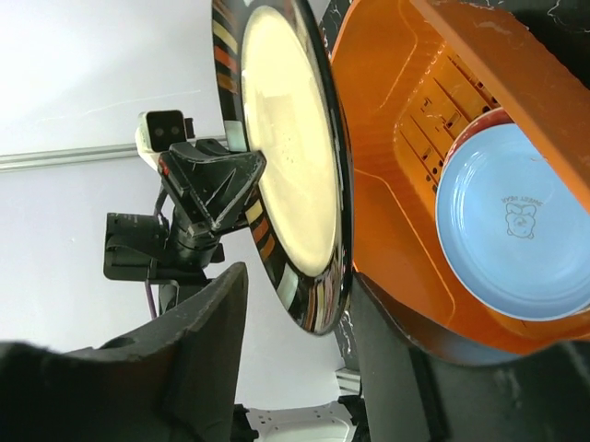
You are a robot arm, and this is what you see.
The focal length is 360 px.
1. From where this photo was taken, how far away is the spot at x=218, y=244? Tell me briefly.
In camera coordinates, the spot at x=218, y=244 has a depth of 424 millimetres.
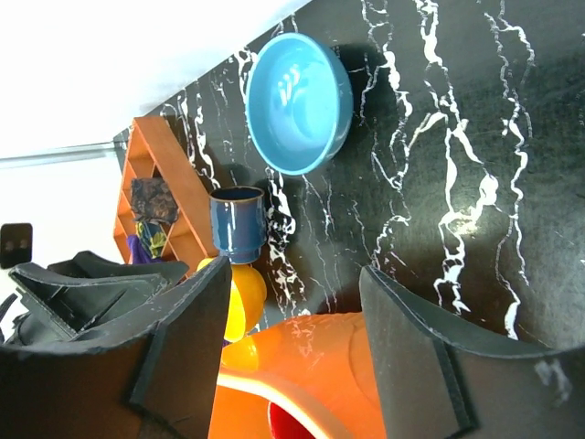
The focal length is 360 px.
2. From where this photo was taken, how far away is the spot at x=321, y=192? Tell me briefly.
In camera coordinates, the spot at x=321, y=192 has a depth of 366 millimetres.
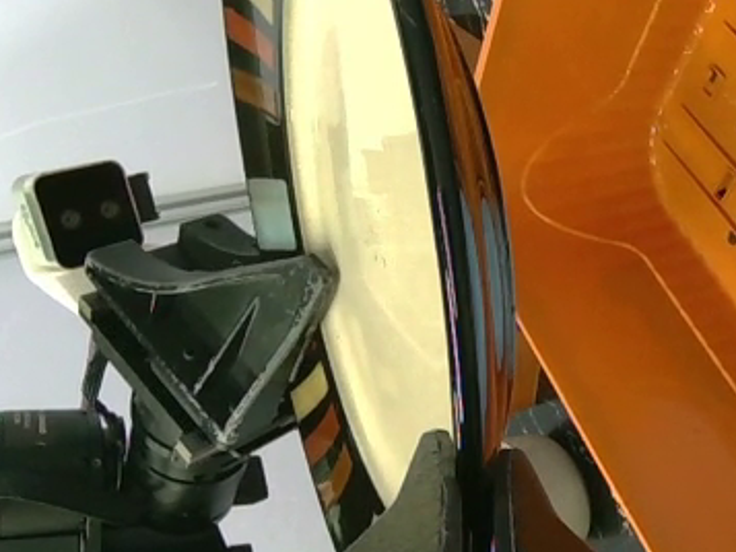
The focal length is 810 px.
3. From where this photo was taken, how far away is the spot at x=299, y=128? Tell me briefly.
In camera coordinates, the spot at x=299, y=128 has a depth of 269 millimetres.
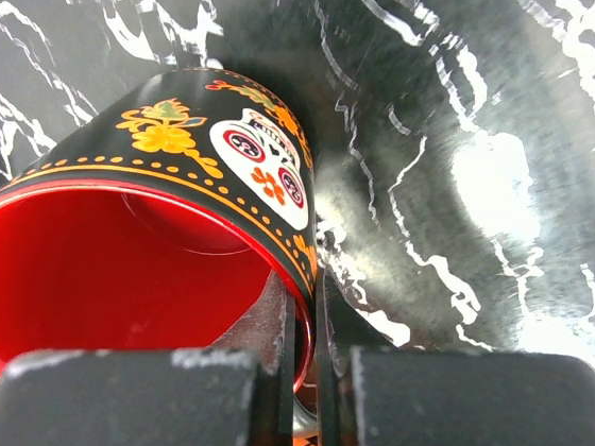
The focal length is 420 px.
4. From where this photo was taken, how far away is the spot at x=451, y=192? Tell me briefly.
In camera coordinates, the spot at x=451, y=192 has a depth of 211 millimetres.
